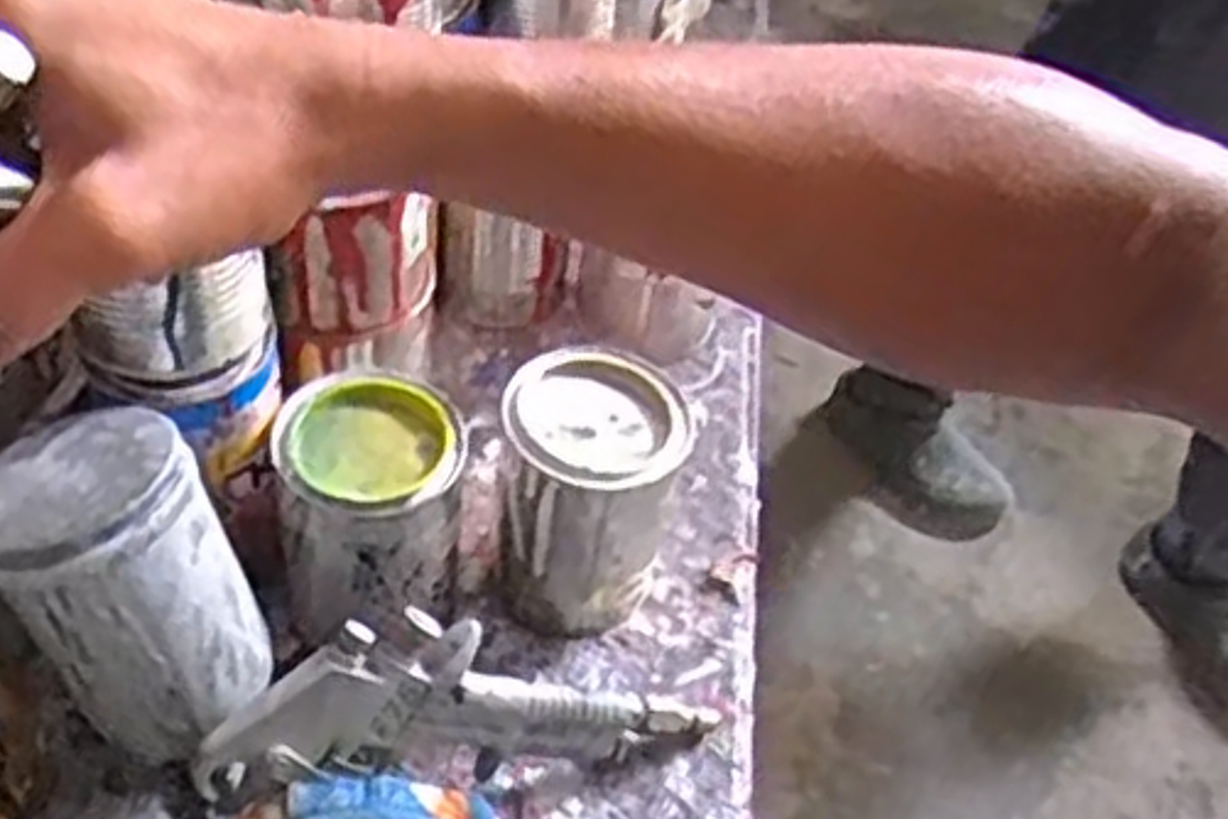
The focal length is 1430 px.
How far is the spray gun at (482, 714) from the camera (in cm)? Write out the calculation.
Endpoints: (201, 746), (718, 720)
True size ~ 19.4 cm
Size in the image = sqrt((718 - 201)**2 + (746 - 720)**2) = 518 px
Depth = focal length * true size / size in the image = 1430 * 19.4 / 518 = 53.6 cm
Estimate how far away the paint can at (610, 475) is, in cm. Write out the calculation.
Endpoints: (590, 346), (590, 637)
True size ~ 12.2 cm
Size in the image = 637 - 346 = 291 px
Depth = focal length * true size / size in the image = 1430 * 12.2 / 291 = 60.0 cm
